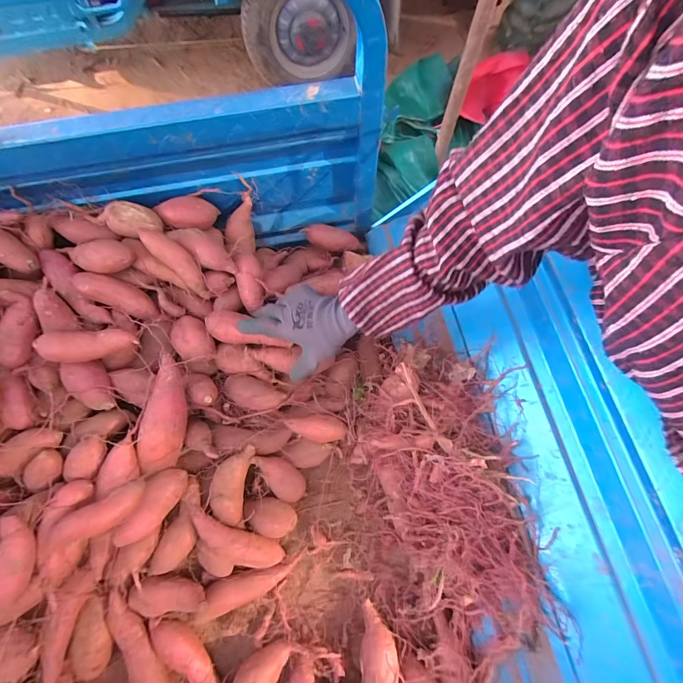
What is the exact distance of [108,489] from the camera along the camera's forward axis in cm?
45.1

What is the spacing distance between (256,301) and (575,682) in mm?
622

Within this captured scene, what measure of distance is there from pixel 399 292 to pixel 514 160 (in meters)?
0.19

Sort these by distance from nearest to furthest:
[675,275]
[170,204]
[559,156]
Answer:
[675,275] → [559,156] → [170,204]

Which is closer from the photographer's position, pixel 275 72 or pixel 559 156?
pixel 559 156

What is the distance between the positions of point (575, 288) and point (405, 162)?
113.4 cm

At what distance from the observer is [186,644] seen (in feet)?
1.53

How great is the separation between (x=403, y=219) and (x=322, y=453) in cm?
43.3

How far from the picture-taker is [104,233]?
533 mm

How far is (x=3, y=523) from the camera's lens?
1.330 feet

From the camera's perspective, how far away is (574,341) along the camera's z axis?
1.444 ft

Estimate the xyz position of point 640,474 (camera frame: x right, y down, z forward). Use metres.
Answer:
(0.323, 0.143, 0.384)

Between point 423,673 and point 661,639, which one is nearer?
point 661,639

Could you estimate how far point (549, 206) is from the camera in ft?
0.70

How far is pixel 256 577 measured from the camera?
49.2 cm

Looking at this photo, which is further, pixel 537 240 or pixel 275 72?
pixel 275 72

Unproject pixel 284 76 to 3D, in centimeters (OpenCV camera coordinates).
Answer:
(-25.6, -119.6, 160.7)

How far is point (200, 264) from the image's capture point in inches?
20.67

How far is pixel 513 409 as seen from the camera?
487 millimetres

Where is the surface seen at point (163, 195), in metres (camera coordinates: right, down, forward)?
(-0.272, -0.225, 0.545)

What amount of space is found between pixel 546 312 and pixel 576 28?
35.3 centimetres

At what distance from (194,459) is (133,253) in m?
0.31

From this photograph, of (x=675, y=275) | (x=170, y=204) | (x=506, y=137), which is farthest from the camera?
(x=170, y=204)
